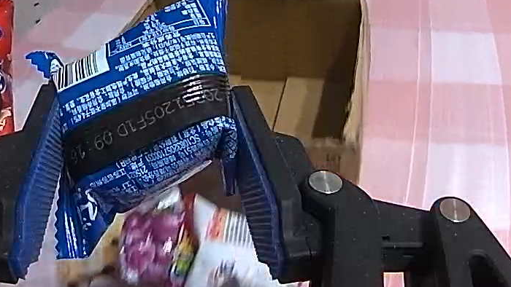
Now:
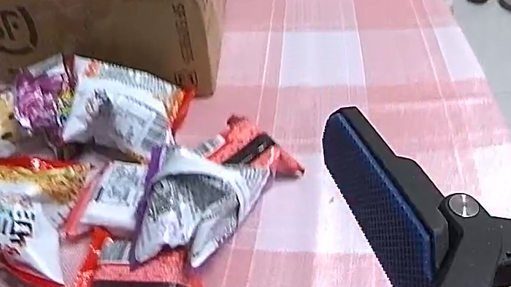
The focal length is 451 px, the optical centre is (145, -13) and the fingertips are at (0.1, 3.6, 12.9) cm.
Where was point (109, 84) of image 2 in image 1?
[237, 252]
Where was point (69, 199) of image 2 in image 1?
out of view
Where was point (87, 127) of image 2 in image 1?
out of view
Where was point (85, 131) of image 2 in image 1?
out of view
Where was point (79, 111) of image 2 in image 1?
[199, 283]
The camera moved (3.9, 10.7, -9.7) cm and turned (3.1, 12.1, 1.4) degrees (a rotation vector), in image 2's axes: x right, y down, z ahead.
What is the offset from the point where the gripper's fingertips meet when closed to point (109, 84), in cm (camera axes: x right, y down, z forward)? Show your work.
In image 1: (237, 252)
Lens distortion: too large to triangulate
Depth by eye ≈ 34.2 cm
Right of the camera ≈ -2.8 cm
Down from the camera ≈ 7.5 cm
From the fingertips = (right, down, depth) - fingertips = (-2.8, 7.5, 34.2) - (0.1, 3.6, 12.9) = (-2.9, 3.9, 21.3) cm
Between the fingers? no
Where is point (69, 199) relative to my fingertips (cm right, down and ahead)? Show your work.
In image 1: out of view, so can't triangulate
Depth by eye ≈ 29.3 cm
Right of the camera ≈ -5.4 cm
Down from the camera ≈ 15.2 cm
From the fingertips = (right, down, depth) - fingertips = (-5.4, 15.2, 29.3) - (0.1, 3.6, 12.9) = (-5.5, 11.6, 16.4) cm
Between the fingers? no
